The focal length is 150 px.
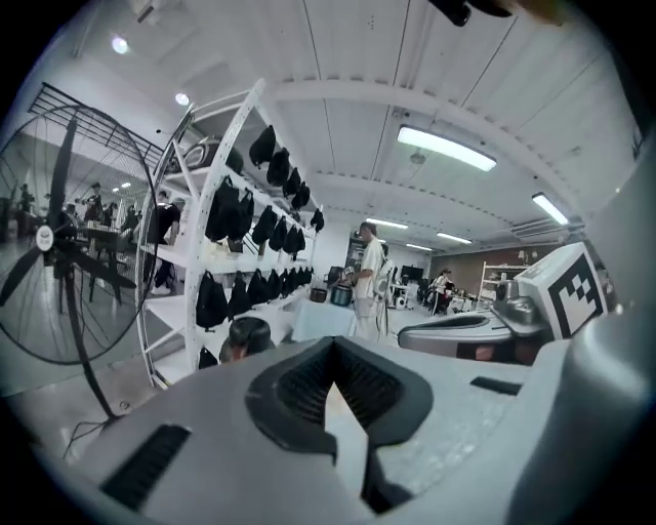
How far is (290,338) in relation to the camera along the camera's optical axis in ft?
5.80

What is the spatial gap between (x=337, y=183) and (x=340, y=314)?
8.714ft

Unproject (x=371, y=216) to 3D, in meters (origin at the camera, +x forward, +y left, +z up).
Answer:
(4.754, -1.345, 1.386)

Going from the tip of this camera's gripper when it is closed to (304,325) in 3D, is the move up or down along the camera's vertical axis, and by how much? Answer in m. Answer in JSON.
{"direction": "down", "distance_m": 0.690}

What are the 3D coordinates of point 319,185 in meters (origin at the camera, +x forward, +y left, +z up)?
(3.369, 0.233, 1.738)

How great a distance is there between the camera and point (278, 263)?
131.3 centimetres

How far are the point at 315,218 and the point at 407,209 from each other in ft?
9.52

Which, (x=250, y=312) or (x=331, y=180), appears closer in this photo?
(x=250, y=312)

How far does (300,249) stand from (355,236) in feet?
14.30

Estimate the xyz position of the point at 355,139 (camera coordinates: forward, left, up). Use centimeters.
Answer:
(190.9, -37.5, 175.2)

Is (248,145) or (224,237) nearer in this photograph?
(224,237)

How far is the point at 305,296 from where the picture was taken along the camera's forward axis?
184.1 cm

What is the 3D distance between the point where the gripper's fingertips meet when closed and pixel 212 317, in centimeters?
70.3

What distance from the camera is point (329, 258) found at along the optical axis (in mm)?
5646

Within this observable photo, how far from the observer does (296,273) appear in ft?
5.60

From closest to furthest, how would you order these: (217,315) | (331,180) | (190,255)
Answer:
(190,255)
(217,315)
(331,180)

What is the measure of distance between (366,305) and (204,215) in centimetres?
158.7

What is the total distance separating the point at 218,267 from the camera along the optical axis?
64.9 centimetres

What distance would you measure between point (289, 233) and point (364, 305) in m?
1.08

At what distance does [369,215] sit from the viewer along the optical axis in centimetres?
476.6

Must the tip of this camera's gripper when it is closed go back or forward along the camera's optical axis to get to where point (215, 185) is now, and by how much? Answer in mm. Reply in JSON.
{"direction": "forward", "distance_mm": 418}

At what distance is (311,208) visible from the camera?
2153 millimetres

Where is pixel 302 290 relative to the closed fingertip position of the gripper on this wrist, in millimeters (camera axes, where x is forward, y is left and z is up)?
(1880, 354, -346)

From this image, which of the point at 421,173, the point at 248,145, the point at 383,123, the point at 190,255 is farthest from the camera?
the point at 421,173

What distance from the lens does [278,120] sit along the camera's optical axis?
57.45 inches

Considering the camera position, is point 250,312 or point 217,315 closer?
point 217,315

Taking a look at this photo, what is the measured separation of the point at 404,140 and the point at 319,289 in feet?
6.31
